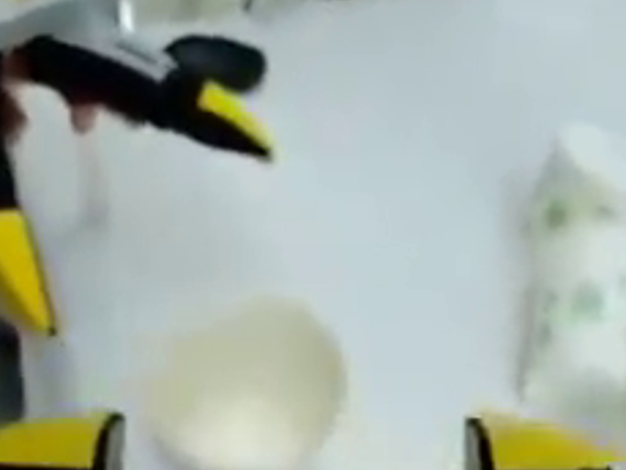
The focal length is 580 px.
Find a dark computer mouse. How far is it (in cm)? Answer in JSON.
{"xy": [230, 61], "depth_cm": 47.6}
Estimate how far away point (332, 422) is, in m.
0.176
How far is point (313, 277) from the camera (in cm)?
32.9
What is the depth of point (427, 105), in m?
0.468
